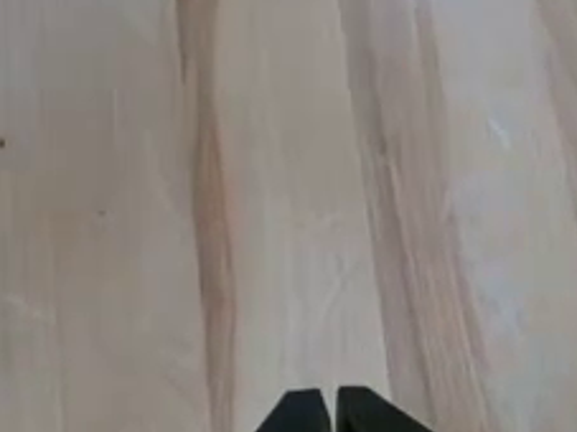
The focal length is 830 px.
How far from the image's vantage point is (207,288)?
211mm

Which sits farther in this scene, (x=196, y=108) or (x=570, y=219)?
(x=196, y=108)

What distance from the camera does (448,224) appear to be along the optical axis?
0.191 meters

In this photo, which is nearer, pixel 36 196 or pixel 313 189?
pixel 313 189

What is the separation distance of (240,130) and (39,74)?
0.073m

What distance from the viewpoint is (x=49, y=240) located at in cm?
23.4

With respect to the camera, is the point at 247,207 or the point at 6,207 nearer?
the point at 247,207

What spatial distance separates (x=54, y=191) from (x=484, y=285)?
0.125m

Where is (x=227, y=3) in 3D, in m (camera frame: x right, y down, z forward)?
(-0.017, -0.058, 0.229)

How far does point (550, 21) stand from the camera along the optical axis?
0.193 m

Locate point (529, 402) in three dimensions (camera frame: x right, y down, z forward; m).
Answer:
(0.051, 0.040, 0.175)

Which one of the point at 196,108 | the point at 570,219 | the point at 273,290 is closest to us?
the point at 570,219

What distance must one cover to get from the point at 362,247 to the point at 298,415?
106mm

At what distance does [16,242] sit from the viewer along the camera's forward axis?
23.8 cm

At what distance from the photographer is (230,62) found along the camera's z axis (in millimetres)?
224

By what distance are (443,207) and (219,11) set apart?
8.5 centimetres

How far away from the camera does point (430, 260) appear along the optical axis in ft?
0.626

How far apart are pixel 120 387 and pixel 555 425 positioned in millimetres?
109

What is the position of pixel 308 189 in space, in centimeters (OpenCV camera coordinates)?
(0.5, -0.6, 20.6)

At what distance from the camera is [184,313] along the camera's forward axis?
212 mm

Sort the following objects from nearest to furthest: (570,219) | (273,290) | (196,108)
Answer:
1. (570,219)
2. (273,290)
3. (196,108)

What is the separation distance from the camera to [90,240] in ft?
0.749

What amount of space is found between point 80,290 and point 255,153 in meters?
0.063
